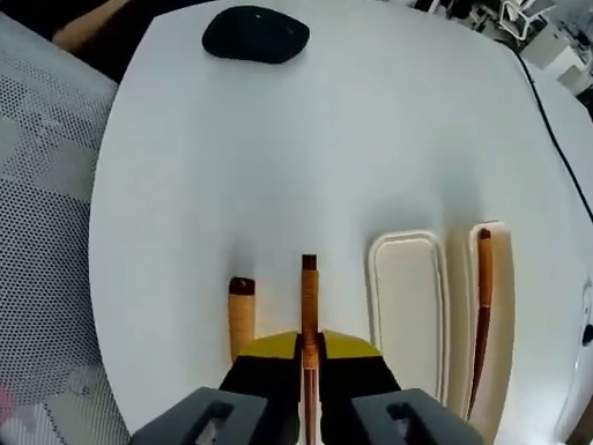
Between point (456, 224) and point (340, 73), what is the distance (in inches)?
6.15

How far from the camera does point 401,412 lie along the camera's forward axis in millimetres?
49

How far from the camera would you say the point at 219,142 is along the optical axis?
0.161 meters

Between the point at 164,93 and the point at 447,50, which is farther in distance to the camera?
the point at 447,50

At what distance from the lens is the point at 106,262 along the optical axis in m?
0.139

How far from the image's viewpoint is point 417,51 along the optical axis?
19.8cm

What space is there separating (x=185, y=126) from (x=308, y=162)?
9.8 centimetres

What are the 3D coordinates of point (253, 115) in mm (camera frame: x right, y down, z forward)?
(-32, -79, 167)

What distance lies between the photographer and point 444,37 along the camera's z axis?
214 millimetres

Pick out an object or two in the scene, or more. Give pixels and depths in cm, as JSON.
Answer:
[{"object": "cutlery case", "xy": [431, 329], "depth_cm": 13.8}, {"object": "slim wooden utensil", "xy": [309, 301], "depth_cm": 11.5}, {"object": "white table", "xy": [269, 150], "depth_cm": 16.1}]

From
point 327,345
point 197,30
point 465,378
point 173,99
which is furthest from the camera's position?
point 197,30

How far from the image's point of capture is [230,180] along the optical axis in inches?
6.12

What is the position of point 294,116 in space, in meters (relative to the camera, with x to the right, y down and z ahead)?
(-0.002, -0.078, 0.168)

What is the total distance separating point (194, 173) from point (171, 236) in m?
0.045

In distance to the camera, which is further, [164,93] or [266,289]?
[164,93]

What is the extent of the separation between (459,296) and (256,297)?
0.454 feet

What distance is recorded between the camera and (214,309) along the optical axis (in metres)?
0.138

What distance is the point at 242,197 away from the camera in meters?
0.153
